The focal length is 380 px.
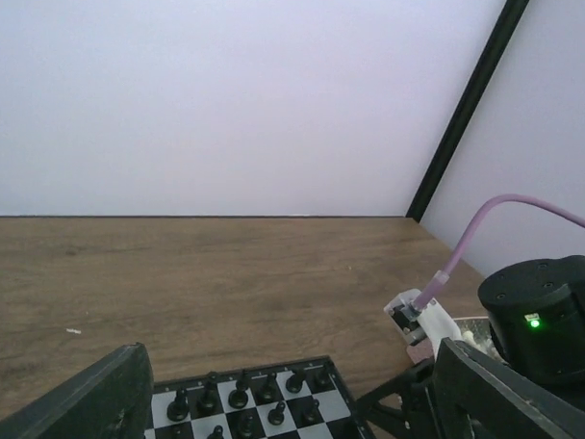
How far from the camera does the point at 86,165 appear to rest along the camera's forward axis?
1.896 feet

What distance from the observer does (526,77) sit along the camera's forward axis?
746 millimetres

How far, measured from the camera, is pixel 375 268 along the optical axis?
683mm

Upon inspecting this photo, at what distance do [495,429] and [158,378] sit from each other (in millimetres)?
377

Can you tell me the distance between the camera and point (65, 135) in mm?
544

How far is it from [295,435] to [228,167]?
0.467m

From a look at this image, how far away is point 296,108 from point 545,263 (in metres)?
0.518

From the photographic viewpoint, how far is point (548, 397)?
0.204ft

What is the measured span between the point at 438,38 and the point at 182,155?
538mm

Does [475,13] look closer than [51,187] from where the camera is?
No

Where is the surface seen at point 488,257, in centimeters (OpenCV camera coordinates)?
(42.4, 8.2, 81.0)

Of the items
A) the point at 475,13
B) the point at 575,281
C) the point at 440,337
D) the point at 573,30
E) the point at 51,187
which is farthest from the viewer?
the point at 475,13

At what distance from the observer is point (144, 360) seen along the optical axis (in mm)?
92

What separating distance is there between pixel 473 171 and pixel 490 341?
42.7 cm

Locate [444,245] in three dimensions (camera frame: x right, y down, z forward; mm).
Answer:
(340, 57, 844)

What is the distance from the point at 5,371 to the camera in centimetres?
34.6

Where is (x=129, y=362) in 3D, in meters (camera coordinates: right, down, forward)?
(-0.036, 0.032, 0.083)

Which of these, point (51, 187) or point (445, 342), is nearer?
point (445, 342)

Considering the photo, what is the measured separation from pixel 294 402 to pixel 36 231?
0.430 meters

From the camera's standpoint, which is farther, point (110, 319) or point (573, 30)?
point (573, 30)

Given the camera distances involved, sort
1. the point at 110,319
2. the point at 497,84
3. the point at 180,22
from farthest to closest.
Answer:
the point at 497,84
the point at 180,22
the point at 110,319

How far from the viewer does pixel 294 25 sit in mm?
603

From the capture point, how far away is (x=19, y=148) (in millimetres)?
527
